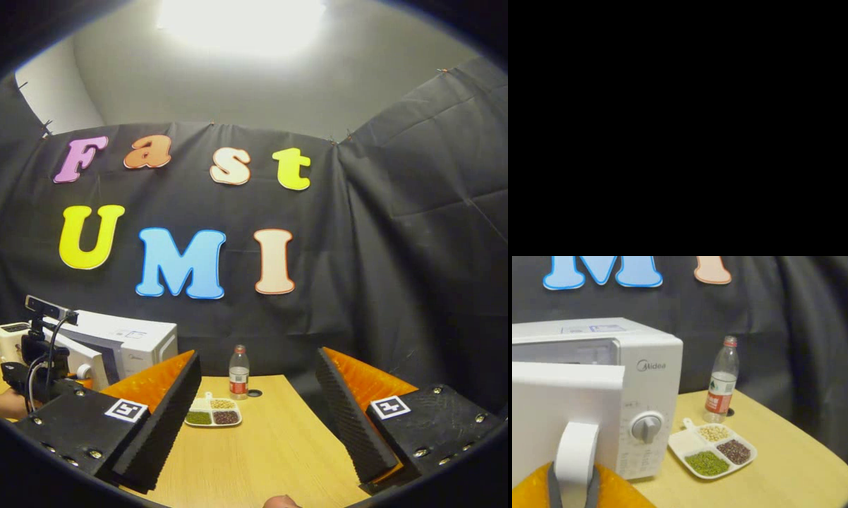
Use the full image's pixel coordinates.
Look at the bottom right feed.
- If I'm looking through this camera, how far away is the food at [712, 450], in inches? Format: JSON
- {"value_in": 18.3}
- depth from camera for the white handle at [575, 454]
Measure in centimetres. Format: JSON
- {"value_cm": 11.0}
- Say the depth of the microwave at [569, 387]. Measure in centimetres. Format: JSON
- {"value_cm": 11.8}
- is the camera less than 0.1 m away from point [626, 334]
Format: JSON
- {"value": false}
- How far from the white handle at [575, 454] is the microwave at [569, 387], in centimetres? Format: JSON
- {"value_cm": 4.5}
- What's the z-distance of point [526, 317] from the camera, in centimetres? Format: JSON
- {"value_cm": 46.9}
